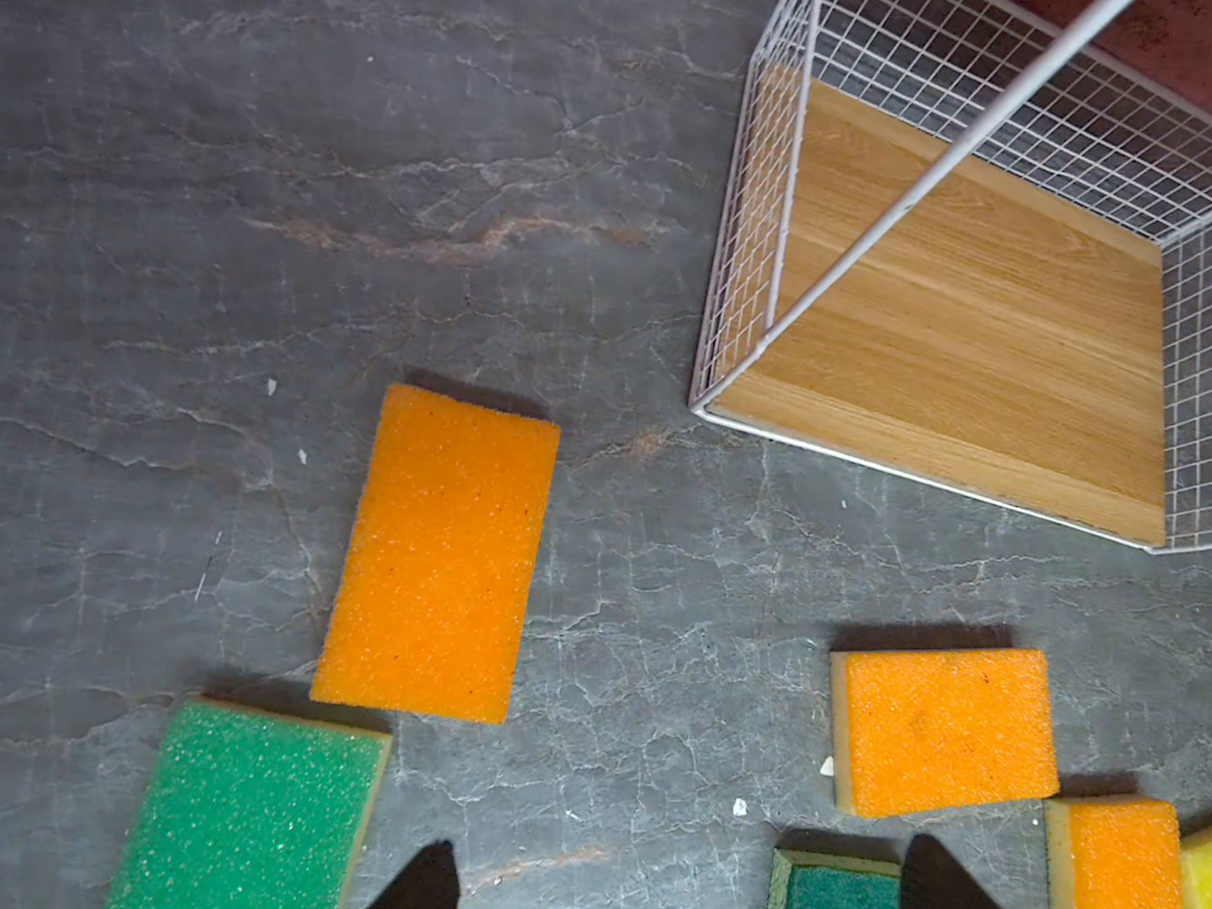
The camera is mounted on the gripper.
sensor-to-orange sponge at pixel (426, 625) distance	0.243 m
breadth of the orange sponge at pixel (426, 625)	0.068 m
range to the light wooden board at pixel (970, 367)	0.349 m
